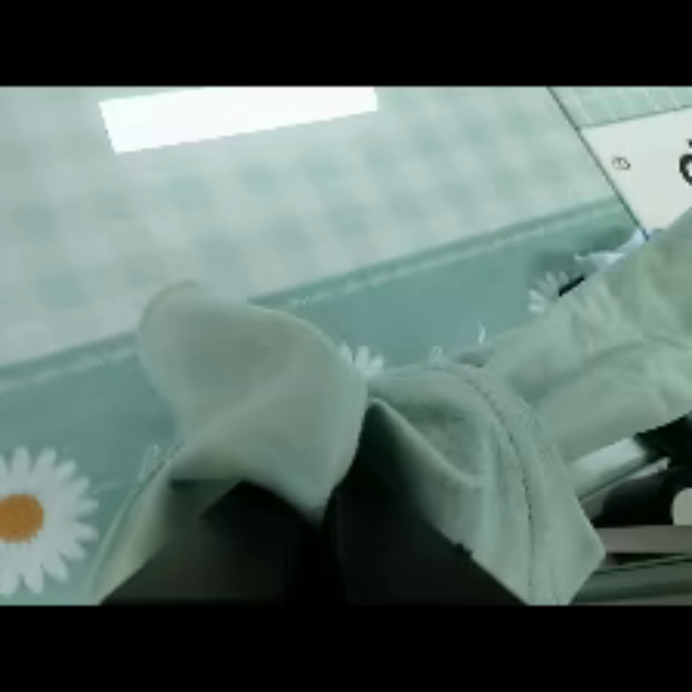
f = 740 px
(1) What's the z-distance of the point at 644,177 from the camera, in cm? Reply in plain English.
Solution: 97.9 cm from the camera.
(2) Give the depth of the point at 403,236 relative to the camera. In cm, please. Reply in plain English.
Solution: That's 81.4 cm.
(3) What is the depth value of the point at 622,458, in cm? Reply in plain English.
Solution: 78.4 cm or so.
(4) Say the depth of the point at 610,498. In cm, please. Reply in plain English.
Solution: The depth is 70.3 cm.
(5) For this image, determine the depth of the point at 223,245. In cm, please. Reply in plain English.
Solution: 73.6 cm, roughly.
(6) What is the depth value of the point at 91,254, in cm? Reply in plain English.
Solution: Estimated at 68.5 cm.
